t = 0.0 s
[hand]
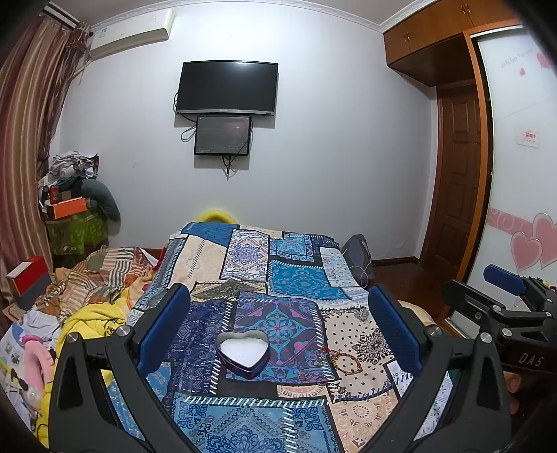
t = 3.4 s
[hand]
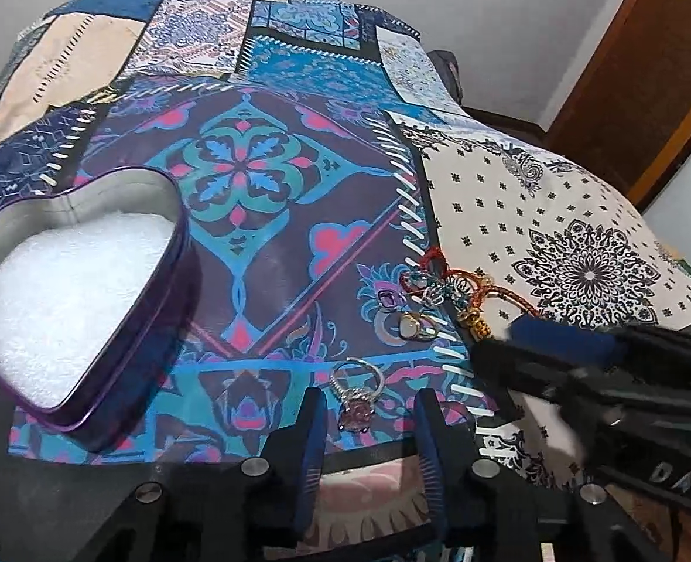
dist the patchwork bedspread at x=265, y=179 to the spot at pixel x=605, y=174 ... 189.6cm
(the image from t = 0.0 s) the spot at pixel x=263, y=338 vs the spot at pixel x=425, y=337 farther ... the spot at pixel x=263, y=338
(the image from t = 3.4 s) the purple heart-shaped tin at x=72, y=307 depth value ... 9.0cm
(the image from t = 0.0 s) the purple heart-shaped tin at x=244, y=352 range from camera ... 32.2cm
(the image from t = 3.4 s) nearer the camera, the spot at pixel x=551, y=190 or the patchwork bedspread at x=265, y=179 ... the patchwork bedspread at x=265, y=179
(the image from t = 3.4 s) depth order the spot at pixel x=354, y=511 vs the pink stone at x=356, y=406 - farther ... the pink stone at x=356, y=406
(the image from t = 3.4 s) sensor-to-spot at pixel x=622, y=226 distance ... 20.8cm
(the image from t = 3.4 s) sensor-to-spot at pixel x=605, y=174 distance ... 141.4cm
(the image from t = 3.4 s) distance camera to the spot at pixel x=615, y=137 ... 131.8cm
